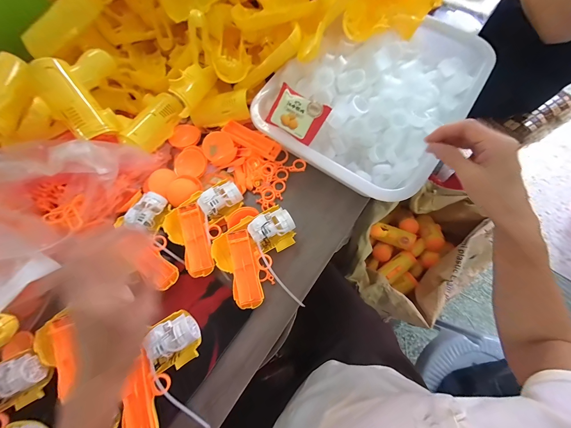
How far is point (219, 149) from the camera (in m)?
0.44
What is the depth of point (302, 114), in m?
0.36
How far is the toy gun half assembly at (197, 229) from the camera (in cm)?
39.5
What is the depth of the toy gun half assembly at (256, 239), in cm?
37.7
